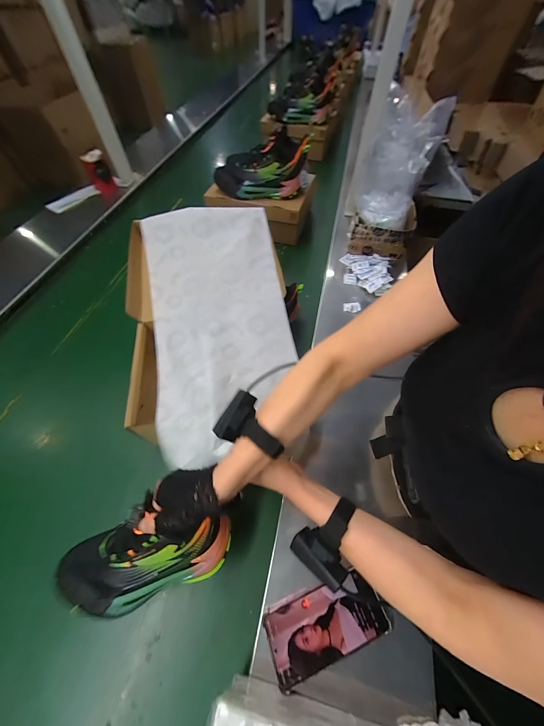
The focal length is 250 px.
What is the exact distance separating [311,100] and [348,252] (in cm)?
81.0

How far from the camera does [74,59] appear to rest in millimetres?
736

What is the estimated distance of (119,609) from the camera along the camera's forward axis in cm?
32.3

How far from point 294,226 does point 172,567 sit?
873 millimetres

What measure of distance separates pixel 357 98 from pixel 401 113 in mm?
1532

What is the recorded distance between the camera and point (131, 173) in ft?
3.353

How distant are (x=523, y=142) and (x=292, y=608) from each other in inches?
62.84

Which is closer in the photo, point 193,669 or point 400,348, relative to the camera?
point 400,348

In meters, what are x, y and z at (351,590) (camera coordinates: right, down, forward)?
(0.114, 0.324, 0.364)

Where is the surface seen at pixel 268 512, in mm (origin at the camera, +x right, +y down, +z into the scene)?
(-6, 278, 474)

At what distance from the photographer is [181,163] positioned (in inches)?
43.82

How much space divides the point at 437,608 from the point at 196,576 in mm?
285

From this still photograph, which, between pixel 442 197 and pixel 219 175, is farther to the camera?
pixel 442 197

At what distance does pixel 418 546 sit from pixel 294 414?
0.199 m

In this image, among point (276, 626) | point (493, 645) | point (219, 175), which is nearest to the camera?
point (493, 645)

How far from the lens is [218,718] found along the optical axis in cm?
27.0

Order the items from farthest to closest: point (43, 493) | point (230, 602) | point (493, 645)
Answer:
point (43, 493), point (230, 602), point (493, 645)

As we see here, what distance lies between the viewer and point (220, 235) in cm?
56.2

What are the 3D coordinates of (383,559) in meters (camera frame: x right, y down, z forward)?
(0.118, 0.208, 0.270)

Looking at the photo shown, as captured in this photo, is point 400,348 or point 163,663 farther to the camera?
point 163,663

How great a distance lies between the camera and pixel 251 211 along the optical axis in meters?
0.585

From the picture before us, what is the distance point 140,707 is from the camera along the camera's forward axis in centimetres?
33.9

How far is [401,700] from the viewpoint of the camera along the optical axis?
1.210ft
